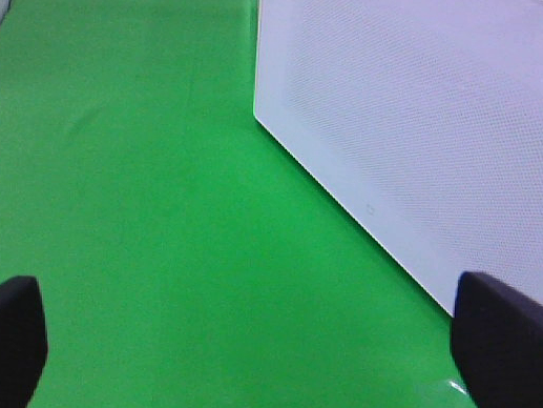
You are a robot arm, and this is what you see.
Query: Who's closer to the camera, the surface at 300,154 or the surface at 504,240? Answer in JSON.
Result: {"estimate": "surface at 504,240"}
Query: Who's closer to the camera, the surface at 272,169 or the surface at 239,375? Answer in JSON.
Result: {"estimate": "surface at 239,375"}
Query: From where this photo was taken, how far away is the surface at 149,296? (in cm) Answer in JSON.
Result: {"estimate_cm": 39.3}
Query: Let me know whether the surface at 180,326 is farther from the camera than 80 centimetres. Answer in JSON.
Result: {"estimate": false}
Query: What's the distance from my viewpoint to the surface at 87,390? (in cm) Answer in JSON.
Result: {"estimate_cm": 34.7}
Query: Can you measure the surface at 300,154 to the surface at 180,326? (in cm) Answer in JSON.
Result: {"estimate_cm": 18.9}
